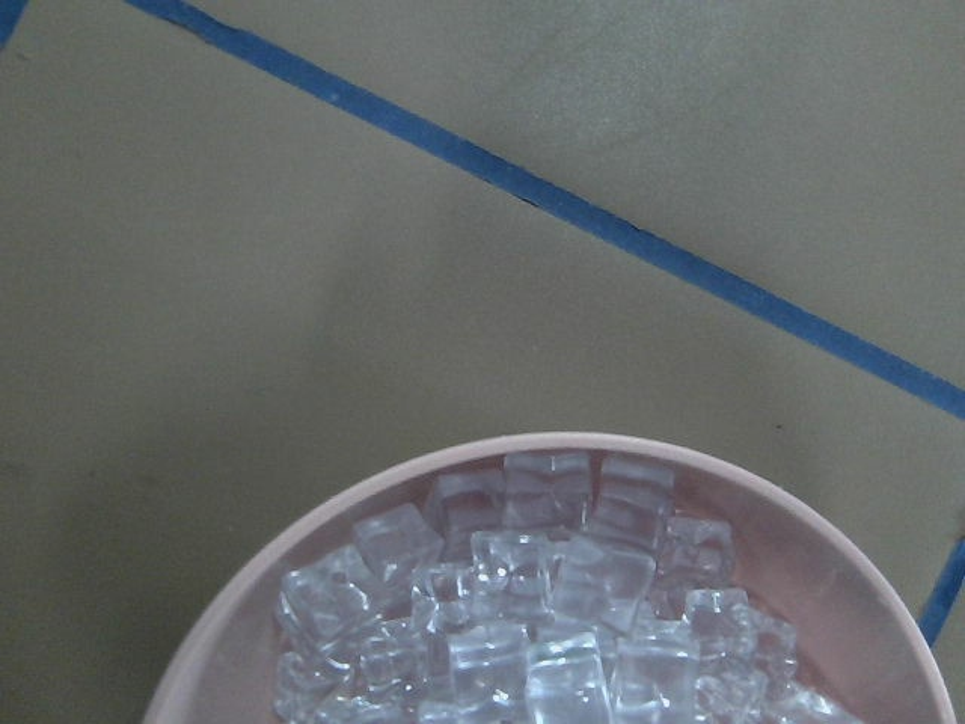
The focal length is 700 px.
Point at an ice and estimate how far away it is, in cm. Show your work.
Location: (564, 670)
Edge pixels: (526, 678), (603, 678)
Span in pixels = 603 - 526 = 77 px
Actual span ≈ 2.2 cm
Distance = focal length * actual span / span in pixels = 700 * 2.2 / 77 = 20.0 cm
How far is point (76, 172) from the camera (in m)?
0.245
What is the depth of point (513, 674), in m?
0.200
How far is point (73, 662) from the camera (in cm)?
25.3
